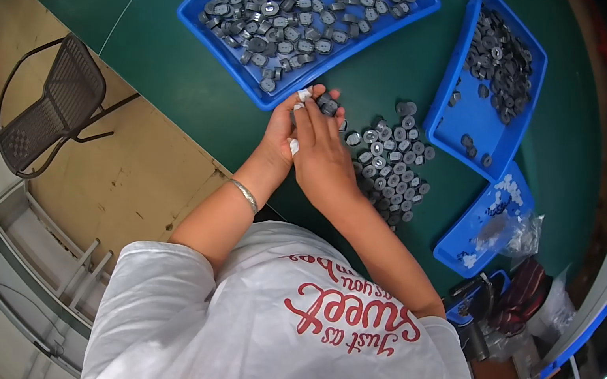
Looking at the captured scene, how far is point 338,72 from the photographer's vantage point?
0.40m

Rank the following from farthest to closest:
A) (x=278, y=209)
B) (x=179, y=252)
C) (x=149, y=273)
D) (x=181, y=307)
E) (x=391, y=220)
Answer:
(x=278, y=209)
(x=391, y=220)
(x=179, y=252)
(x=149, y=273)
(x=181, y=307)

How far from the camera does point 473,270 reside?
610 millimetres

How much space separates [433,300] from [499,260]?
795 millimetres

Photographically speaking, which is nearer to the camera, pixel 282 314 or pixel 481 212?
pixel 282 314

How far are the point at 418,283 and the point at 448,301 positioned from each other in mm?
601

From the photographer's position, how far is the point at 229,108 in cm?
39.9

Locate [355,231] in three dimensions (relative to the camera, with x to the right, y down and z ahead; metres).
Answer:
(0.067, 0.053, 0.302)

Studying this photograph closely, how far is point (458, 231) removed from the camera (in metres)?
0.57

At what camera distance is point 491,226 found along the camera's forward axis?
563 millimetres

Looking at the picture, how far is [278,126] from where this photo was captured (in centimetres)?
35.4

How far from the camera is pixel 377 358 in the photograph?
195mm

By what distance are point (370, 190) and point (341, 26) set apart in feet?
1.06

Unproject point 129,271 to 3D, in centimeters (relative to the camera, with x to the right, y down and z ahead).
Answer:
(-20.1, 9.4, 22.0)

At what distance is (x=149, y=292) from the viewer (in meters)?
0.19

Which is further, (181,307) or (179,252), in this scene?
(179,252)

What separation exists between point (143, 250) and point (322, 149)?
0.846ft

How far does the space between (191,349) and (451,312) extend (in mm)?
939

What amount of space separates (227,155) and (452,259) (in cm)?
65.3

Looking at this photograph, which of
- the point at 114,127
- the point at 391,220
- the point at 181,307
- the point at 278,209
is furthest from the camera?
the point at 114,127

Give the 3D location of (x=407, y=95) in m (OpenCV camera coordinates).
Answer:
(0.201, -0.180, 0.413)

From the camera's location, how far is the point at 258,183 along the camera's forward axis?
1.128 feet

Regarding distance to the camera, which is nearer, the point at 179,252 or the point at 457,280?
the point at 179,252
